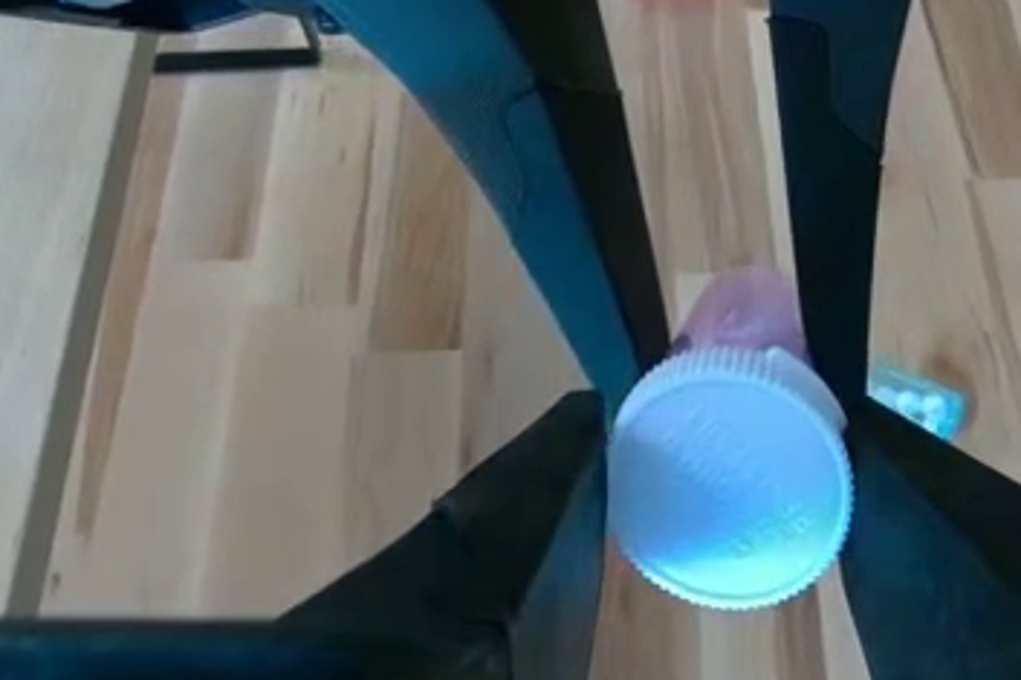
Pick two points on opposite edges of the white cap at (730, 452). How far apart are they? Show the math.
Actual size ≈ 2.7 cm
Edges: (730, 348), (730, 609)
Size in pixels = 609 - 348 = 261 px
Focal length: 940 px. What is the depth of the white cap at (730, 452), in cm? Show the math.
Distance = focal length × actual size / size in pixels = 940 × 2.7 / 261 = 9.7 cm
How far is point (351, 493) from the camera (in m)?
0.35
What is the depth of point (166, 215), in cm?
40.5
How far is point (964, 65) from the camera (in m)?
0.45
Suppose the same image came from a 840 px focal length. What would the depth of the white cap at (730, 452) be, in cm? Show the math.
Distance = focal length × actual size / size in pixels = 840 × 2.7 / 261 = 8.7 cm
